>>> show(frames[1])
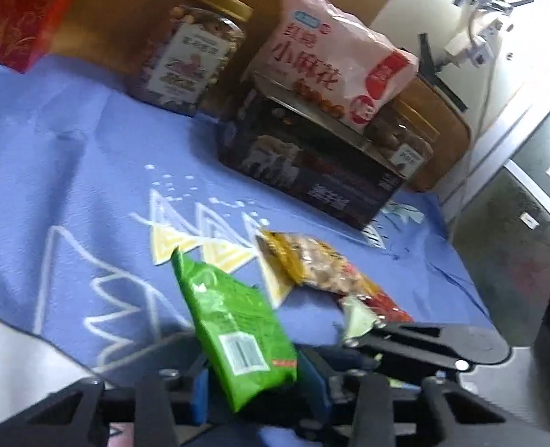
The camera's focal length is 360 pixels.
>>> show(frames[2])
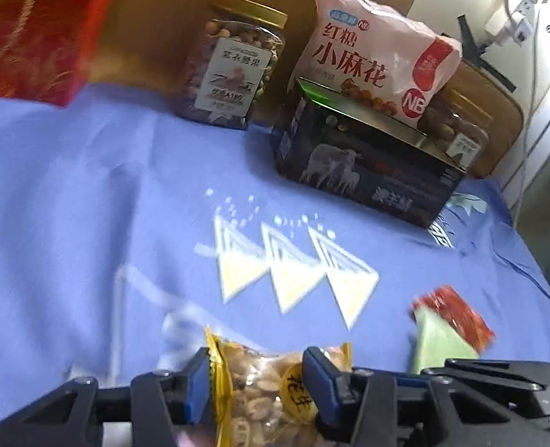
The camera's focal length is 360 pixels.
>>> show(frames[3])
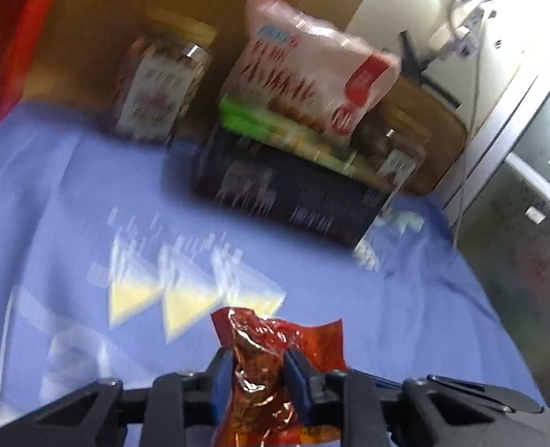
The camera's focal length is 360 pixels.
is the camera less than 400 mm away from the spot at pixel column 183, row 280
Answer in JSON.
{"answer": true}

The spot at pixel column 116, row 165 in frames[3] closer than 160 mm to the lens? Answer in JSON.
{"answer": false}

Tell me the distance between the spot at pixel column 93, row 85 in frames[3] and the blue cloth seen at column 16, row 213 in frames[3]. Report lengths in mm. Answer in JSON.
{"answer_mm": 275}

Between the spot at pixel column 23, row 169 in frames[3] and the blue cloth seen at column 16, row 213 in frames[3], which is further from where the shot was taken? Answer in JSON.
{"answer": "spot at pixel column 23, row 169 in frames[3]"}

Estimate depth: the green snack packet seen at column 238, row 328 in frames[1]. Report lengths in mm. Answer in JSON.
{"answer_mm": 138}

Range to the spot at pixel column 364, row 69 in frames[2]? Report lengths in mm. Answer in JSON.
{"answer_mm": 420}

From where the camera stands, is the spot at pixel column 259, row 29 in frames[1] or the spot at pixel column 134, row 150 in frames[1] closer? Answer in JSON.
{"answer": "spot at pixel column 134, row 150 in frames[1]"}

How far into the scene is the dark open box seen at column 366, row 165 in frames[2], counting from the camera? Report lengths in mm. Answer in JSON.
{"answer_mm": 351}

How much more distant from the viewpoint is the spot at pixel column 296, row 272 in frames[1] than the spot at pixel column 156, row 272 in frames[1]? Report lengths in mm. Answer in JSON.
{"answer_mm": 59}

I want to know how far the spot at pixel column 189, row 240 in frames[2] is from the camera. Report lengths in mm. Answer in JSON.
{"answer_mm": 217}

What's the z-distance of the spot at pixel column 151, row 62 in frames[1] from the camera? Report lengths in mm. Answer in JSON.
{"answer_mm": 356}

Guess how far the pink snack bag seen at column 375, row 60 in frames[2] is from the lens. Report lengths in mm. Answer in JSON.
{"answer_mm": 414}

